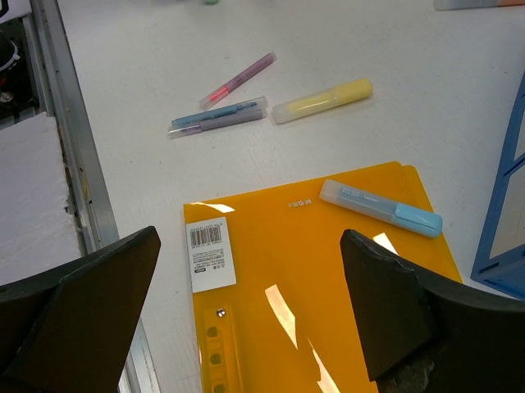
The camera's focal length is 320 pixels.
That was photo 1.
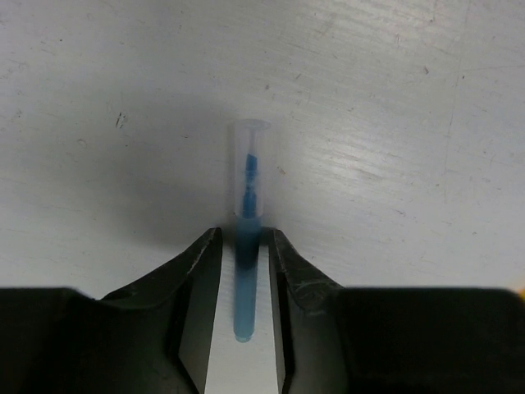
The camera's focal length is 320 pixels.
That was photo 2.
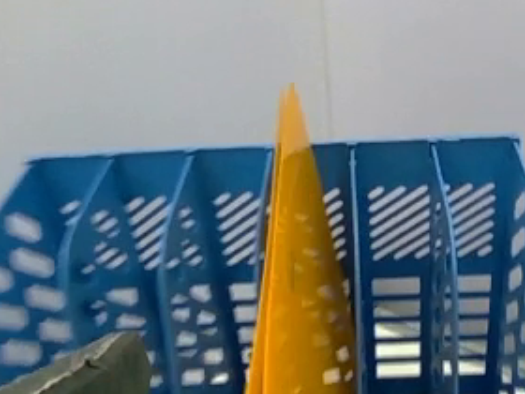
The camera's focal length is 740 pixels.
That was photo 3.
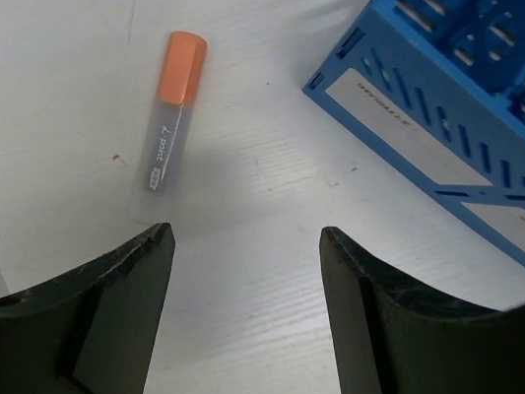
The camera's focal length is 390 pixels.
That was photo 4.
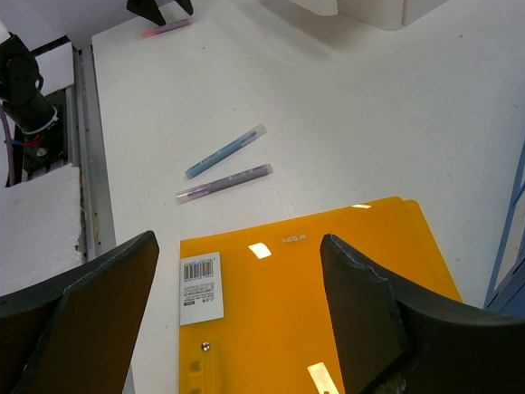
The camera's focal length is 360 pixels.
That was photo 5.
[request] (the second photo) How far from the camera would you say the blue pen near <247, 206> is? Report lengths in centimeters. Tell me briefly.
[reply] 14.2 cm or so.
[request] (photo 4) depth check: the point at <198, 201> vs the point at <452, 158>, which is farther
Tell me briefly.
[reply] That would be the point at <198, 201>.
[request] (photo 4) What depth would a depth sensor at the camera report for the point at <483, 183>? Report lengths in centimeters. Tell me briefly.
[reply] Looks like 18.2 cm.
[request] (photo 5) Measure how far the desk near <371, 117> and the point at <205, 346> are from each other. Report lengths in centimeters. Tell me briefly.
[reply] Around 32.7 cm.
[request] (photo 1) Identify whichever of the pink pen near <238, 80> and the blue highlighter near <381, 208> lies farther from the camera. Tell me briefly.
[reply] It's the pink pen.
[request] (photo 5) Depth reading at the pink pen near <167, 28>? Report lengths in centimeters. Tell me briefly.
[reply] Roughly 71.9 cm.
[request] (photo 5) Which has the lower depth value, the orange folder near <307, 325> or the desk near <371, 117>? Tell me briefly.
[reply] It's the orange folder.
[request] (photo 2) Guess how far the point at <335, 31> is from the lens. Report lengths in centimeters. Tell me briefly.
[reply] 11.0 cm, roughly.
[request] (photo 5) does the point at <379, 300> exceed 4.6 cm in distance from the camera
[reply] Yes.
